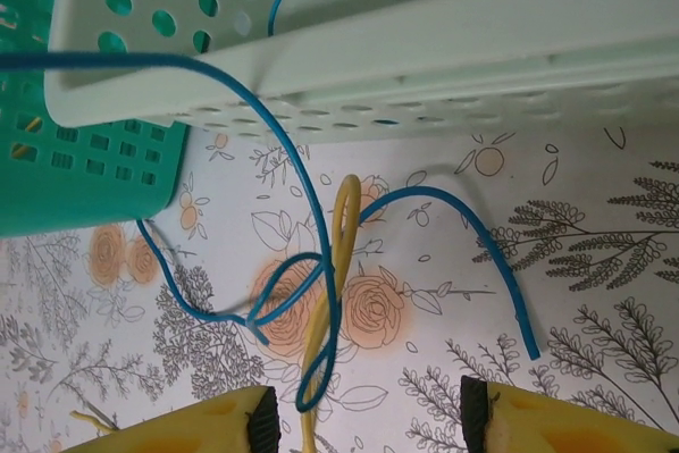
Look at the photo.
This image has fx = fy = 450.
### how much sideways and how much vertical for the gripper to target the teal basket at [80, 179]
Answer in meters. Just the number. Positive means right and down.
[-0.115, -0.018]

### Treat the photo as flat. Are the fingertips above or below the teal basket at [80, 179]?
below

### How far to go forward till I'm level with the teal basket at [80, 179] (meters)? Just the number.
0.100

